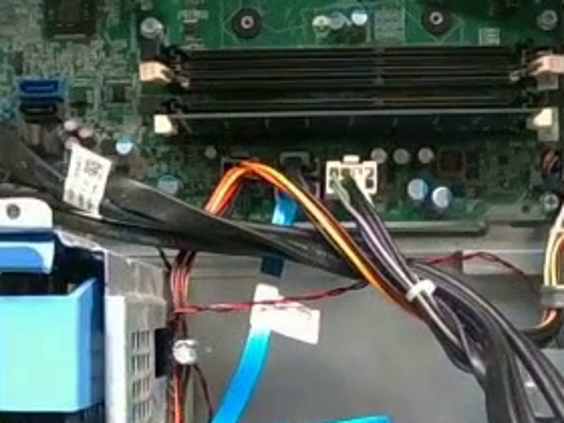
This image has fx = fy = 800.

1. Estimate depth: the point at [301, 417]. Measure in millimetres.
It's about 328 millimeters away.
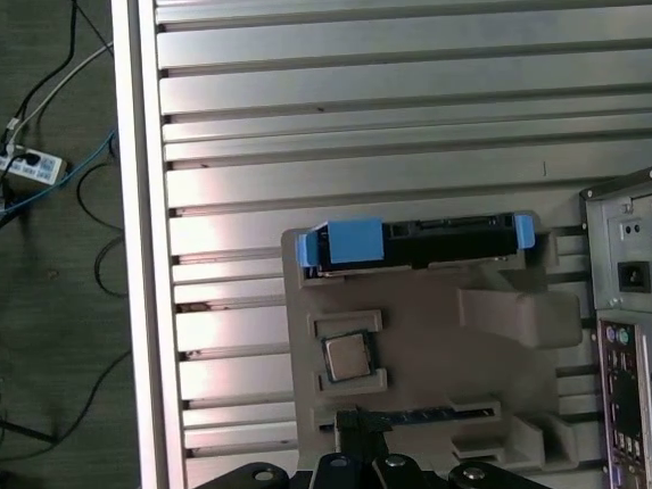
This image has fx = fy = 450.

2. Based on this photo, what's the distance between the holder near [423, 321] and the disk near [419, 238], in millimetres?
163 millimeters
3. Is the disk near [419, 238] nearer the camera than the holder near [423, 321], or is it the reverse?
I'd say the disk.
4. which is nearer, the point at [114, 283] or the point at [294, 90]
Pretty sure it's the point at [294, 90].
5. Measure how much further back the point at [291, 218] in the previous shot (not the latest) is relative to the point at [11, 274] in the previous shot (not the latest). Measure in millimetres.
I'd say 101 millimeters.
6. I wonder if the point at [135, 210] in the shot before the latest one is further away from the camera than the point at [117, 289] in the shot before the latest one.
Yes.
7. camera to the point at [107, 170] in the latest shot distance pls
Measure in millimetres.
The camera is 1232 millimeters from the point at [107, 170] in the latest shot.
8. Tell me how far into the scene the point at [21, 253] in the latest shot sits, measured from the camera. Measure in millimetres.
It's roughly 1207 millimeters from the lens.
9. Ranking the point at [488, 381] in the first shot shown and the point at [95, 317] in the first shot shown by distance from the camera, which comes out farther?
The point at [488, 381] in the first shot shown is deeper.
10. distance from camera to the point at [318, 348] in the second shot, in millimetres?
Looks like 363 millimeters.
